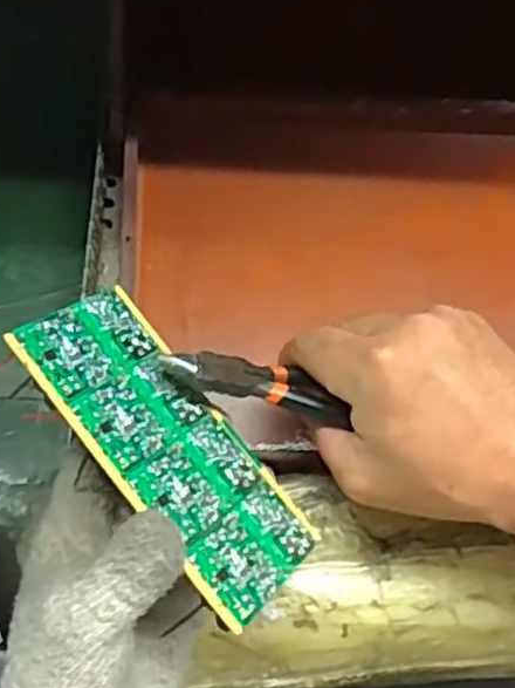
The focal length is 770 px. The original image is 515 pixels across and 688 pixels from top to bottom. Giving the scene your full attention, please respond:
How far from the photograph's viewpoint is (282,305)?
486 mm

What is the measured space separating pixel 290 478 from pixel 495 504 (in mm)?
120

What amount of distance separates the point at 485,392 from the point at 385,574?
0.395 feet

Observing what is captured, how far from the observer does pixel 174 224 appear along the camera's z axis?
0.502m

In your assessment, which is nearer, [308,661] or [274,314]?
[308,661]

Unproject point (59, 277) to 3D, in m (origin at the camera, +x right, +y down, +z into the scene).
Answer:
(-0.131, -0.044, 0.505)

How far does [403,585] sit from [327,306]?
177 millimetres

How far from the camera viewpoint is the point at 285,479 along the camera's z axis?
0.417m

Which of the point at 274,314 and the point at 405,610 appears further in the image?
the point at 274,314

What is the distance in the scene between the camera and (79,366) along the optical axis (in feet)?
1.079

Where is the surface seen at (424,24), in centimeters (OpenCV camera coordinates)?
(12.6, -24.2, 60.1)

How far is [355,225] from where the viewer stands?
20.83 inches

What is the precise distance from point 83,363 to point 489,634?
0.247 m

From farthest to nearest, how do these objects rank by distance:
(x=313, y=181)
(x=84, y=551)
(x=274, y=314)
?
(x=313, y=181) > (x=274, y=314) > (x=84, y=551)

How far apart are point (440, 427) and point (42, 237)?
315 millimetres

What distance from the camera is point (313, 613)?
15.26 inches

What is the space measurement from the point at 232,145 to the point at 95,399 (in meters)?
0.257

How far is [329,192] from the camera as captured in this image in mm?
536

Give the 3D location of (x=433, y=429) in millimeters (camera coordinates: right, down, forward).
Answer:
(73, 35, 323)

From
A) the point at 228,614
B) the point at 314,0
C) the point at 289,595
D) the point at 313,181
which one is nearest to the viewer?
the point at 228,614

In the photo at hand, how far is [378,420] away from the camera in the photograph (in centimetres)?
33.0

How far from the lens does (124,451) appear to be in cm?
31.7

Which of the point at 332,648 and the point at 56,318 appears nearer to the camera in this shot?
the point at 56,318
